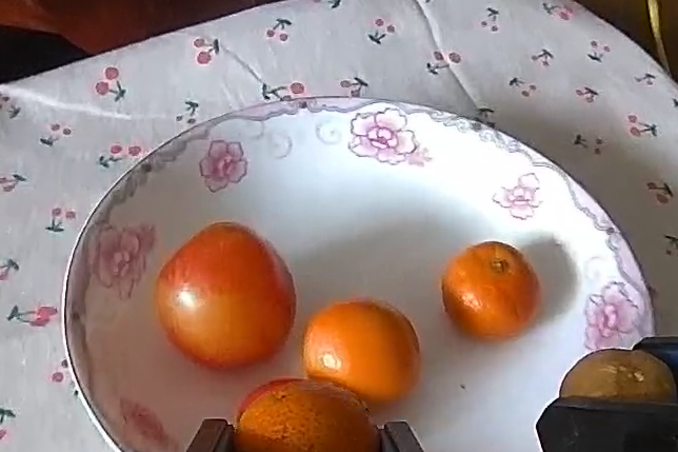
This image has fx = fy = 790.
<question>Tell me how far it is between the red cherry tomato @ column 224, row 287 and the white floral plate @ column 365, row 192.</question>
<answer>Approximately 9.1 cm.</answer>
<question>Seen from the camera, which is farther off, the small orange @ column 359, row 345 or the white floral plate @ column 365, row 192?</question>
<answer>The white floral plate.</answer>
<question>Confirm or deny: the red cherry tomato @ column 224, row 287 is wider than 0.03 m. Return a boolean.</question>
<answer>True</answer>
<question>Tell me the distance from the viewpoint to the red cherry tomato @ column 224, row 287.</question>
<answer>Approximately 22.0 cm.</answer>
